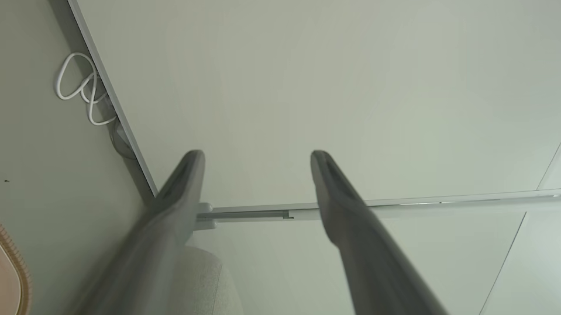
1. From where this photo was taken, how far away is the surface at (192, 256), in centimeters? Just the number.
70.4
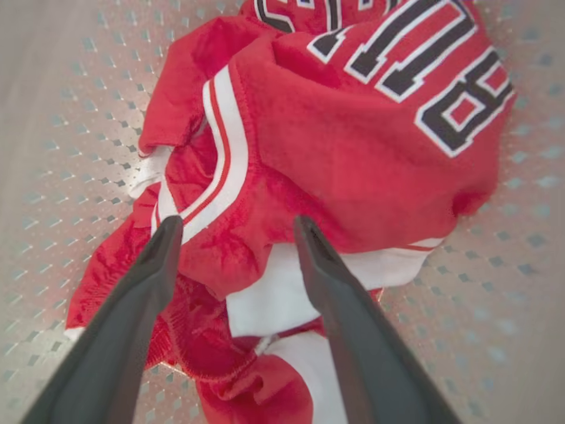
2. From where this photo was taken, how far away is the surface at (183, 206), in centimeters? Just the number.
15.6
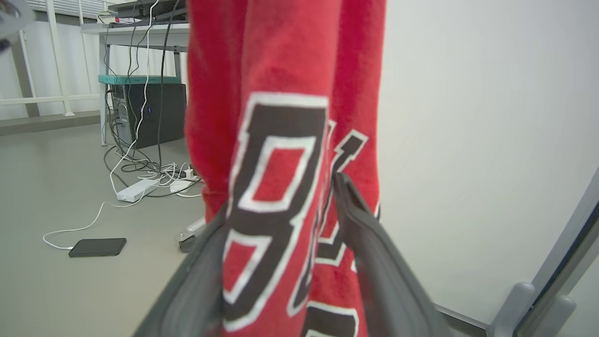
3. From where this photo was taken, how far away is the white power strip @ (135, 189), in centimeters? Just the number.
114.9
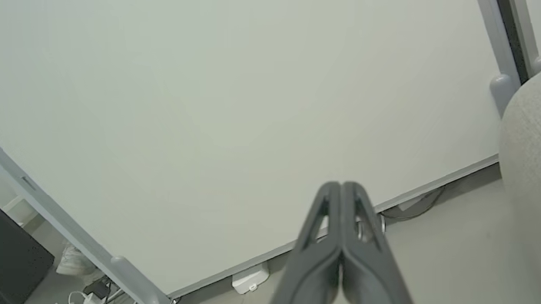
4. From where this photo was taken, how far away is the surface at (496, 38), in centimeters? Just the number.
62.2
